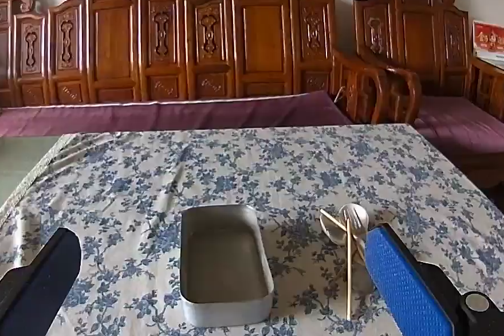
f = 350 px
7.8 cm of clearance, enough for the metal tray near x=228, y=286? nope
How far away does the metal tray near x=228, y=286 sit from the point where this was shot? About 47.8 cm from the camera.
